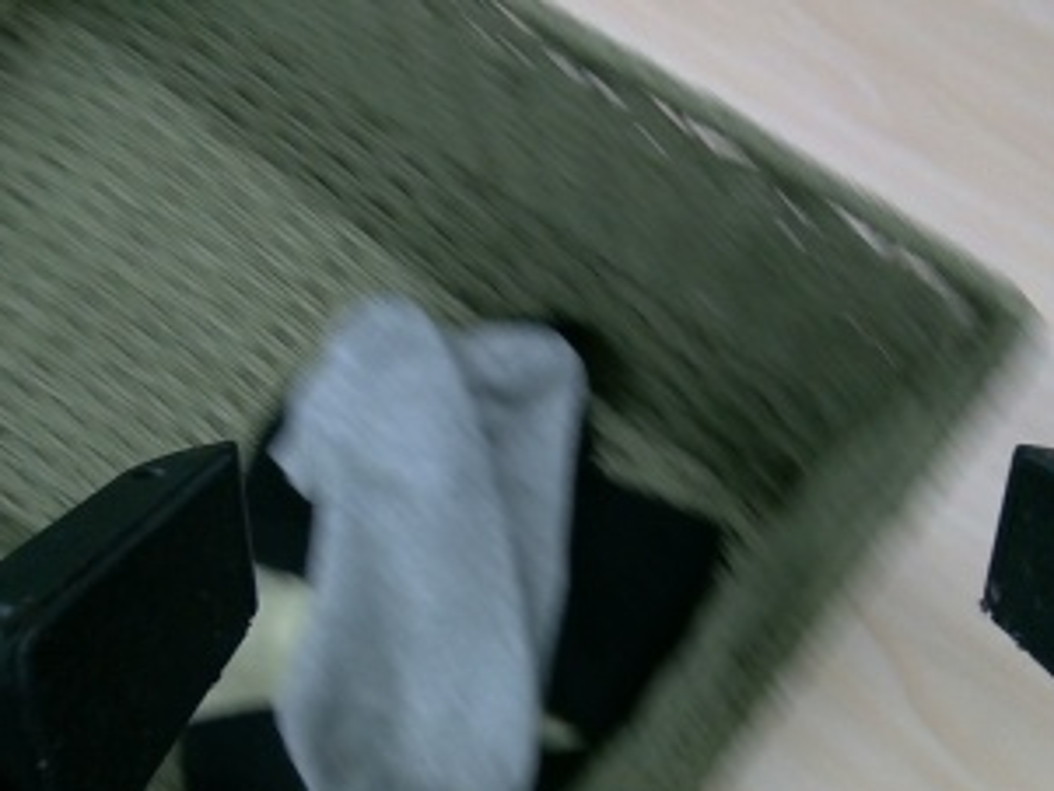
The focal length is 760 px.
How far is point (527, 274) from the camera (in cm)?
27.9
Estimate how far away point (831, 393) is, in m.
0.239
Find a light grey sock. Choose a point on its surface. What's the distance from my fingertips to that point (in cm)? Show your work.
Where the fingertips would meet: at (612, 463), depth ≈ 11.2 cm
Light grey sock: at (425, 439), depth ≈ 22.9 cm
Ahead = object depth − fingertip depth = 22.9 − 11.2 = 11.7 cm
Right of the fingertips ≈ -4.7 cm
Down from the fingertips ≈ -0.1 cm
Distance = √(ahead² + right² + down²) = √(11.7² + (-4.7)² + (-0.1)²) = 12.6 cm
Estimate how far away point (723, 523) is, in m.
0.257
